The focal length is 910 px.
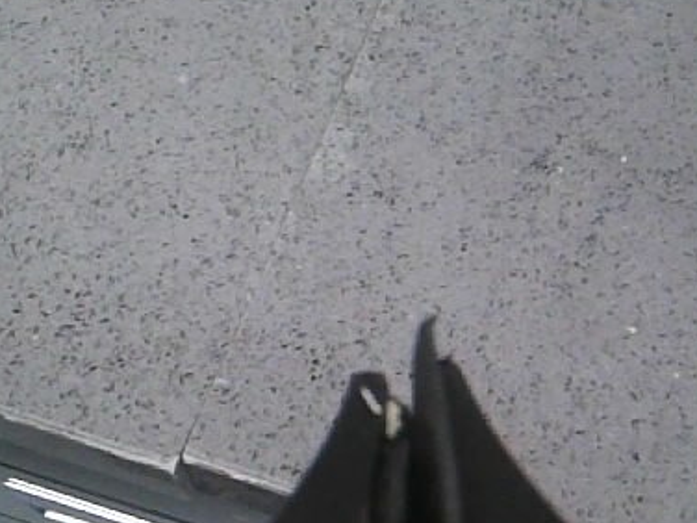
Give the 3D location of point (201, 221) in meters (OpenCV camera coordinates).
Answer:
(-0.053, -0.014, 0.331)

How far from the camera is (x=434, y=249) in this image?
1.071 feet

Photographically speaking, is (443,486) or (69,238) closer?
(443,486)

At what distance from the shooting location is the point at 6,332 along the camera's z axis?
312 mm

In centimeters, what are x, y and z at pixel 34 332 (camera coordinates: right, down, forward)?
(-10.4, 2.3, 31.1)

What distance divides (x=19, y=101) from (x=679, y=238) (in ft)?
0.834

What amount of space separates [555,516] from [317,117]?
28.4cm

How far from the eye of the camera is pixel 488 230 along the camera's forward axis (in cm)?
33.0

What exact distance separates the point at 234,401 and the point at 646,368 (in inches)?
5.38

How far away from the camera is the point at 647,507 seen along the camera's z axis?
0.936ft

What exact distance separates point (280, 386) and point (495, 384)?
71mm

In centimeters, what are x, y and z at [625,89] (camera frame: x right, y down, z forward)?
(11.2, -6.9, 36.2)

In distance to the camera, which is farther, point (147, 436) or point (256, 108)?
point (256, 108)

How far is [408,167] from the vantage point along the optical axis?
0.343 m

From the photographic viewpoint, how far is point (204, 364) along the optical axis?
1.004ft

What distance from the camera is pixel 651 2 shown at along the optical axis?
385 millimetres

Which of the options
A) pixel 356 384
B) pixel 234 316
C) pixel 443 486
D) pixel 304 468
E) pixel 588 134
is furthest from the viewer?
pixel 588 134

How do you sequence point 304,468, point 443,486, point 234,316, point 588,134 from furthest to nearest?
point 588,134 → point 234,316 → point 304,468 → point 443,486

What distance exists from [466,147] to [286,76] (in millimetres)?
78

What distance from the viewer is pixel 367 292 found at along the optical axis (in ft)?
1.045

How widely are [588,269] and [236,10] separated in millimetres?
179

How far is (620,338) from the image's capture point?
0.311 metres

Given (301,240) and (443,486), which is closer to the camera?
(443,486)
